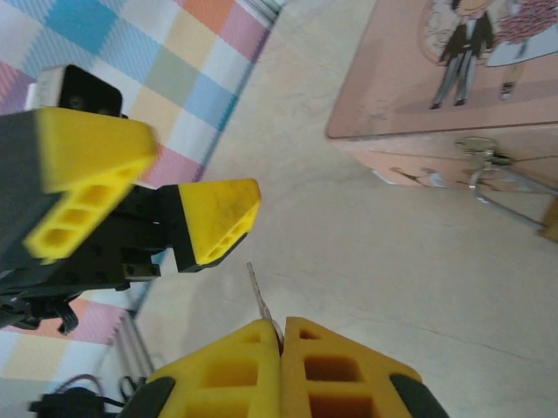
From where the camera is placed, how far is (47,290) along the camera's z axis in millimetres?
156

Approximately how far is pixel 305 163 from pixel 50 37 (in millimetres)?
505

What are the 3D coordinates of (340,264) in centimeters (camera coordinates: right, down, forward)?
(6.3, 5.2, 33.0)

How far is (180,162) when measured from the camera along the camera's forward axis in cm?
73.8

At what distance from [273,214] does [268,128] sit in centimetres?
17.2

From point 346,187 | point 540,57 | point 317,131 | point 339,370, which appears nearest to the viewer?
point 339,370

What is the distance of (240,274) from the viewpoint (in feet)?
1.49

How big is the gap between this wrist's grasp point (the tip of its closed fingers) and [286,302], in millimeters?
281

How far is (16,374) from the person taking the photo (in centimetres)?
64.7

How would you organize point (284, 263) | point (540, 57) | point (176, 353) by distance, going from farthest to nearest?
1. point (176, 353)
2. point (284, 263)
3. point (540, 57)

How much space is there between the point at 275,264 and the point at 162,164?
424 millimetres

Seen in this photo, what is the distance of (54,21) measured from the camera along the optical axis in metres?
0.58

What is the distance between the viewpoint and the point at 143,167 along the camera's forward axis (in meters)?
0.13

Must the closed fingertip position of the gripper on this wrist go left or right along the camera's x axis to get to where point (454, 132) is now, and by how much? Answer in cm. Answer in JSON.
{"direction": "right", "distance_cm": 9.9}

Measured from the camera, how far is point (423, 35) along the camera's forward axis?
24.0cm

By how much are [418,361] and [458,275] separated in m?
0.07

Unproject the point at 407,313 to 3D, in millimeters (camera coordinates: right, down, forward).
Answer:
(102, 80, 261)

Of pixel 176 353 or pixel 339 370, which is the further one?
pixel 176 353

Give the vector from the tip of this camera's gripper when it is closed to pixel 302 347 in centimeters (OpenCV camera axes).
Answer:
(0.4, -0.5, -1.9)

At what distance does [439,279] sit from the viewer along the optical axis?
253 mm

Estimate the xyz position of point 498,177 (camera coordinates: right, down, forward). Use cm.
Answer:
(14.6, -2.2, 22.1)

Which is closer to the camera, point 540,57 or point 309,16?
point 540,57

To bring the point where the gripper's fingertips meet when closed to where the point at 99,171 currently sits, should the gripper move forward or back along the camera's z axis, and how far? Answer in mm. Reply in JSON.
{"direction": "forward", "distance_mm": 25}

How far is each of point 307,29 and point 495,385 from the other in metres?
0.57

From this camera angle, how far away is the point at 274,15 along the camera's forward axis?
0.77m

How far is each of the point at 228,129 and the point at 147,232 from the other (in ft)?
1.59

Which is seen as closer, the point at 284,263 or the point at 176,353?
the point at 284,263
